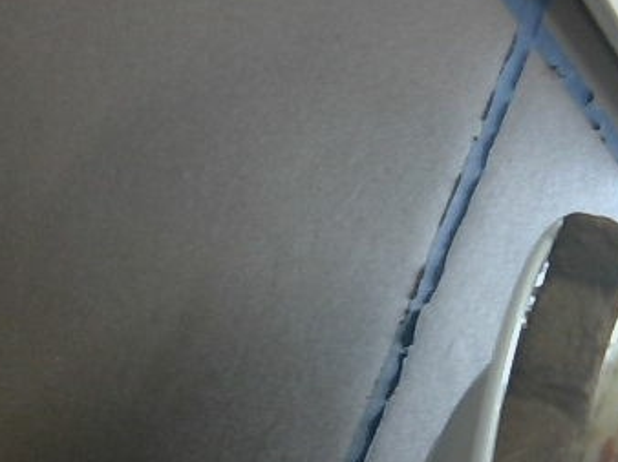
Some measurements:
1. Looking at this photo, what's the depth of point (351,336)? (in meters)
Somewhere near 0.249 m.
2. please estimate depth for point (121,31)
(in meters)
That's 0.190 m.
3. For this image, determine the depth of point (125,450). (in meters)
0.200 m, roughly.
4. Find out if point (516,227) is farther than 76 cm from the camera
No.
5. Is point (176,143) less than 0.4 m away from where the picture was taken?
Yes.
